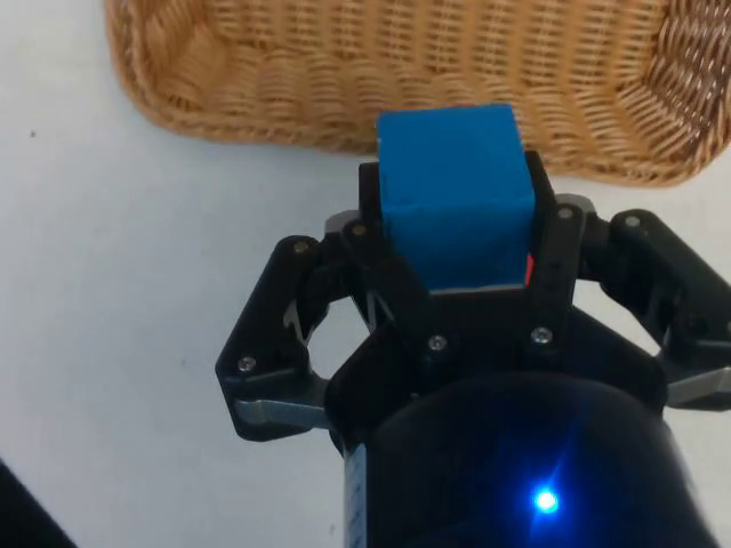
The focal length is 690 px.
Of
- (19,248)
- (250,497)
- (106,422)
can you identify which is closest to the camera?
(19,248)

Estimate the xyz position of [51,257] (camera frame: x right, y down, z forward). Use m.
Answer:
(-0.202, -0.018, 0.449)

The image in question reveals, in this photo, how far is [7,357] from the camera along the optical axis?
49.7 cm

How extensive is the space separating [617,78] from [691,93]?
0.134 feet

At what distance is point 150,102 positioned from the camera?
32.5 centimetres

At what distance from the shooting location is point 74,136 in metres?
0.40

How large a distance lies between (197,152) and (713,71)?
0.28 metres

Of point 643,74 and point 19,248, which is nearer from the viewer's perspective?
point 643,74

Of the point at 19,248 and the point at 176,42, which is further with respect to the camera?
the point at 19,248

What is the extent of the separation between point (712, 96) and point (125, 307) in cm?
37.3

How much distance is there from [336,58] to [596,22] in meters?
0.14

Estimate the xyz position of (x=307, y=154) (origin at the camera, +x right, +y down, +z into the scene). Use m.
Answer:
(-0.035, -0.078, 0.411)

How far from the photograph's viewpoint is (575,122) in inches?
14.52

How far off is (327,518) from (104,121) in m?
0.39

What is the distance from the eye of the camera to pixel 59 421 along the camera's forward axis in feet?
1.76

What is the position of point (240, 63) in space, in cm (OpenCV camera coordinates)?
(-6.5, -11.4, 35.7)

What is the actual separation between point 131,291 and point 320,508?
0.26 meters

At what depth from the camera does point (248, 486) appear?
0.59 m

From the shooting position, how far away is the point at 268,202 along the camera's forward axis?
429 mm

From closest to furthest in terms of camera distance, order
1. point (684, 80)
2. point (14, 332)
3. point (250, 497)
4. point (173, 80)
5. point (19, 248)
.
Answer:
point (173, 80)
point (684, 80)
point (19, 248)
point (14, 332)
point (250, 497)

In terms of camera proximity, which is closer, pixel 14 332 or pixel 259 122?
pixel 259 122

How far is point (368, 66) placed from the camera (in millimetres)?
365

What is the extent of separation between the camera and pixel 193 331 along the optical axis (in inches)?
19.17
